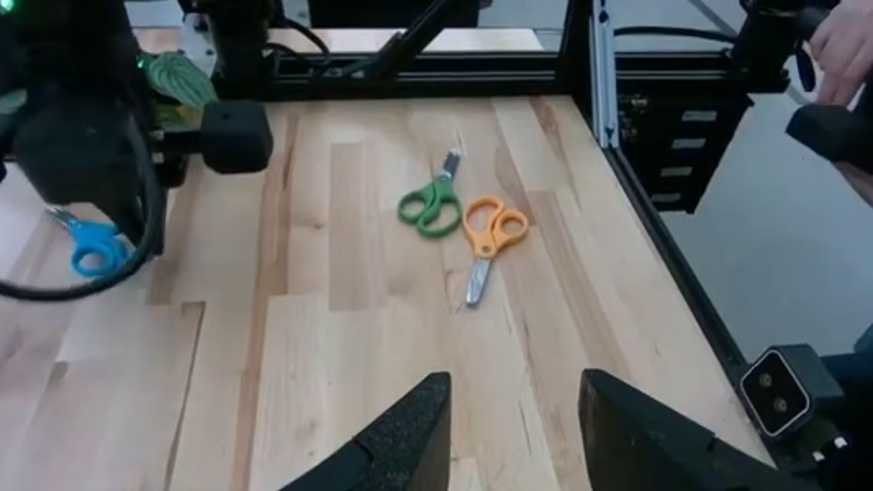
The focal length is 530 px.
**Question:** Checking alignment with the blue scissors at pixel (x=95, y=247): does the arm go left or right?
**Answer:** left

**Question:** How much further along its pointing direction must the tool tip go to reach the level of the blue scissors at pixel (x=95, y=247) (cm)? Number only.
**Answer:** 29.5

